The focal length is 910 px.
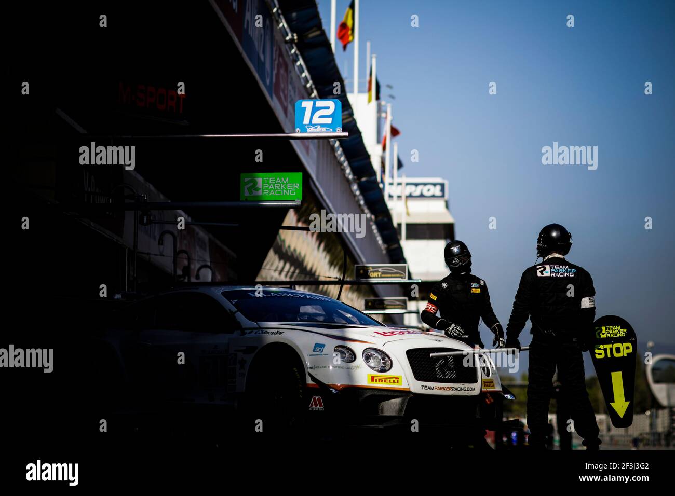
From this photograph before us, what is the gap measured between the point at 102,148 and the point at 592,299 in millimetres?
9814

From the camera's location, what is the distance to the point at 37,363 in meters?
10.8

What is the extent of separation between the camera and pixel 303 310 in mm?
9312

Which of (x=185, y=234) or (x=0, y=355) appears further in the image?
(x=185, y=234)

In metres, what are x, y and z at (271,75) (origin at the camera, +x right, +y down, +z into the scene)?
(-1.37, -3.61, 19.08)

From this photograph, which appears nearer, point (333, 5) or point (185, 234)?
point (185, 234)

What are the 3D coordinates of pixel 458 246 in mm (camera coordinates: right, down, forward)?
(1243, -19, 9406)

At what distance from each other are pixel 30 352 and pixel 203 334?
3.21m

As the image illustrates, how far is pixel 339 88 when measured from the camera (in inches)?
990

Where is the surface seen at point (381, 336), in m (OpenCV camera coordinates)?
(0.39, 0.79, 8.10)

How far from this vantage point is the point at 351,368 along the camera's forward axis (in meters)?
7.67

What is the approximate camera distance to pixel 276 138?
1284 cm

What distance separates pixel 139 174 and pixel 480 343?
40.2 ft

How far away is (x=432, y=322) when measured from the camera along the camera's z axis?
916 cm

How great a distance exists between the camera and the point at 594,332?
8.00 metres

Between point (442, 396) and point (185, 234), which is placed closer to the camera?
point (442, 396)

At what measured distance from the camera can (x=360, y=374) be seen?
7.65 meters

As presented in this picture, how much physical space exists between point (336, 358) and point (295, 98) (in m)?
15.3

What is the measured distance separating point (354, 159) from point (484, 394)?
2552 centimetres

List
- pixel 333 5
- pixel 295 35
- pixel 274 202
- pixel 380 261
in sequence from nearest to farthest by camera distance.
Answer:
pixel 274 202
pixel 295 35
pixel 333 5
pixel 380 261

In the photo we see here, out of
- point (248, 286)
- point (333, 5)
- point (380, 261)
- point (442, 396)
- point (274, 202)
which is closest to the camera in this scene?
point (442, 396)

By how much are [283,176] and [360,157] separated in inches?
748

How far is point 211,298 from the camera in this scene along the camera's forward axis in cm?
934
